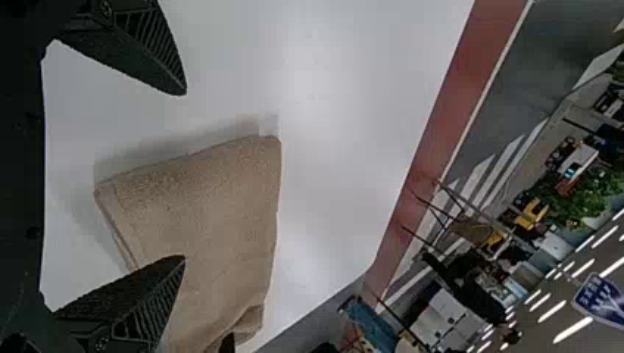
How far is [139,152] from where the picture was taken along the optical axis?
0.26 metres

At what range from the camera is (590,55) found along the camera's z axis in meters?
4.52

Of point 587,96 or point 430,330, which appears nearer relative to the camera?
point 587,96

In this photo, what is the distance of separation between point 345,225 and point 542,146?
7206mm

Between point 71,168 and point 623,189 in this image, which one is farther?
point 623,189

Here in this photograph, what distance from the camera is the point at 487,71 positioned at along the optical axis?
269.2cm

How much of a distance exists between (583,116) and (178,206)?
792.5 cm

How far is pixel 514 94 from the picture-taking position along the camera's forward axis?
3438 mm

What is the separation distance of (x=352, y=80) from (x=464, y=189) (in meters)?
4.56

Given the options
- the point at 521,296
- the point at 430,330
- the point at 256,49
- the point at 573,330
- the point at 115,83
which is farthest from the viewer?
the point at 521,296

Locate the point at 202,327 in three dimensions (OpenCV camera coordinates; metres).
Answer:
(-0.160, 0.222, 0.462)

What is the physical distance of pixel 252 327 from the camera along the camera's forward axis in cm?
55.1

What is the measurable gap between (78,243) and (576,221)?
412.80 inches

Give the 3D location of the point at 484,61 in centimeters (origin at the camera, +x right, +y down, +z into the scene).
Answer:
(139.6, -92.4, 255.7)

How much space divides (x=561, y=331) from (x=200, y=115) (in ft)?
26.11

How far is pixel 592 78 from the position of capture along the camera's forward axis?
553.8cm

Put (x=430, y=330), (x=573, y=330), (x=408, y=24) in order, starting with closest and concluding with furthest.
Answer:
(x=408, y=24), (x=573, y=330), (x=430, y=330)

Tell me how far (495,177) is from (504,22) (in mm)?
3386

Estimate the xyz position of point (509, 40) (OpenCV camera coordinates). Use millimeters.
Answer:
(1638, -1118, 2615)

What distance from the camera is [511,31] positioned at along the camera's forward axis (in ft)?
8.32

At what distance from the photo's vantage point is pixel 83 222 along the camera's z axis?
261 millimetres

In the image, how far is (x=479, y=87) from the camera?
2.78 m

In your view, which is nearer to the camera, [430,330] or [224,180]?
[224,180]
